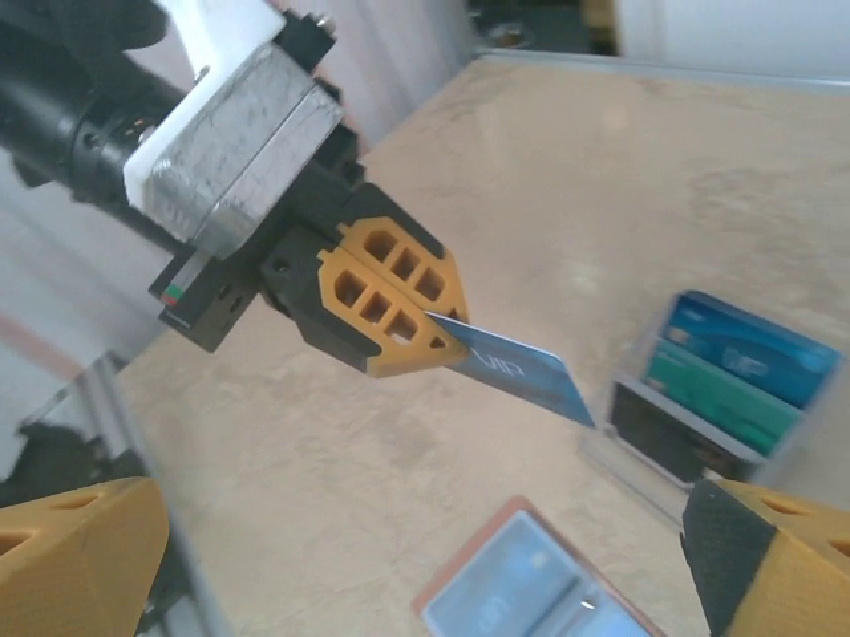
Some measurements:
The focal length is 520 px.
how far left-right is the blue credit card at <789, 365> relative to the hand
Use cm. Return JSON. Use signs: + is right. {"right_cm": 20.7}
Forward distance along the approach axis, fingertips to the blue credit card at <789, 365> in cm? Return JSON. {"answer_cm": 18.5}
